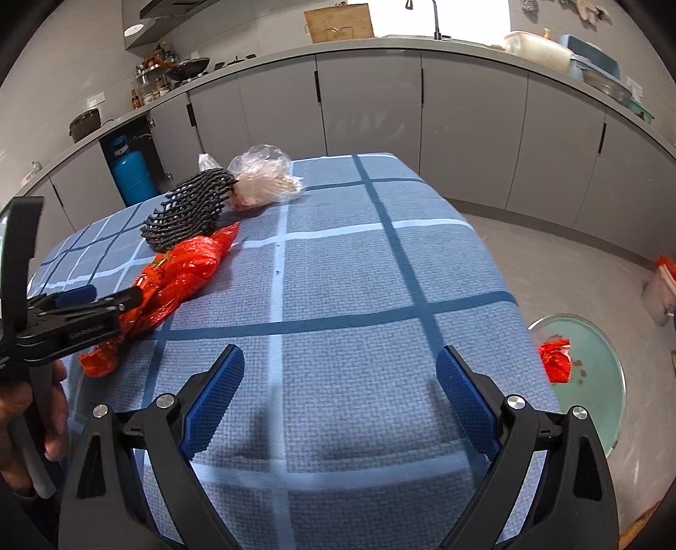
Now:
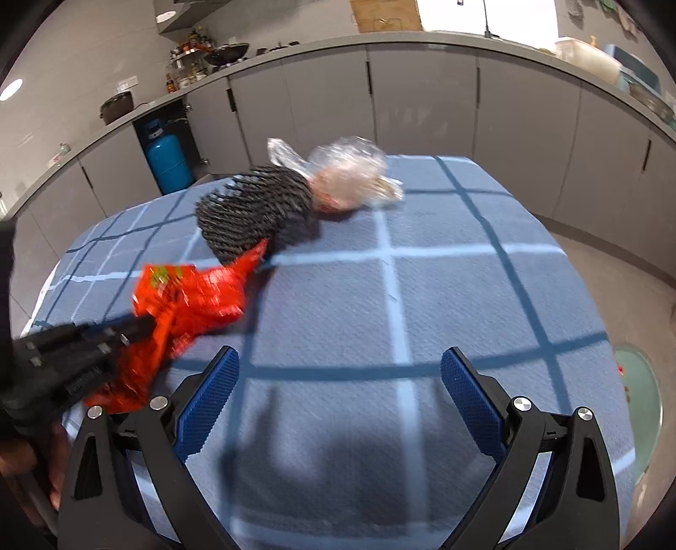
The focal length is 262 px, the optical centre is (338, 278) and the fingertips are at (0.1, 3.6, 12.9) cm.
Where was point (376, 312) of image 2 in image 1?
[262, 284]
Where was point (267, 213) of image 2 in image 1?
[192, 216]
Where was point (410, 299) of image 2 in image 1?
[292, 273]
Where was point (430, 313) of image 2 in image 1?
[307, 283]
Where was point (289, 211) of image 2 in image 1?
[209, 212]
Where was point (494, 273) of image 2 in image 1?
[378, 246]
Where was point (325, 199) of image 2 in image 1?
[237, 199]
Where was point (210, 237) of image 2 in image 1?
[151, 238]
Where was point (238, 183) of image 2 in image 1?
[174, 193]
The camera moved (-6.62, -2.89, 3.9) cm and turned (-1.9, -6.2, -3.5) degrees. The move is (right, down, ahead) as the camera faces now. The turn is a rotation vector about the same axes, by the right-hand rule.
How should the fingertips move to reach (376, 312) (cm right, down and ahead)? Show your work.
Same point in image 1: (262, 284)
Lens distortion: small
With the camera's turn undone = (262, 284) rotated by (1.9, 6.2, 3.5) degrees = (292, 272)
Shift in x = 292 − 376 = -84 px
Pixels from centre = 292 − 338 = -46 px
Depth = (focal length × move right − pixels from centre × move ahead) / shift = (262 × (-6.62) − (-46) × 3.9) / (-84) = (-1734.44 − (-179.4)) / (-84) = -1555.04 / (-84) = 18.5 cm
Right of the camera = (x − centre x) × depth / focal length = (376 − 338) × 18.5 / 262 = 2.7 cm
Down from the camera = (y − centre y) × depth / focal length = (312 − 278) × 18.5 / 262 = 2.4 cm
Offset = (right, down, depth) − fingertips = (2.7, 2.4, 18.5) − (0.1, 3.6, 12.9) = (2.6, -1.2, 5.6) cm
Between the fingers? no
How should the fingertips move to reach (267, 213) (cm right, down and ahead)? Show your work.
Same point in image 1: (192, 216)
Lens distortion: too large to triangulate
Depth ≈ 21.7 cm
Right of the camera ≈ -6.2 cm
Down from the camera ≈ -5.6 cm
Offset = (right, down, depth) − fingertips = (-6.2, -5.6, 21.7) − (0.1, 3.6, 12.9) = (-6.3, -9.2, 8.8) cm
Between the fingers? no
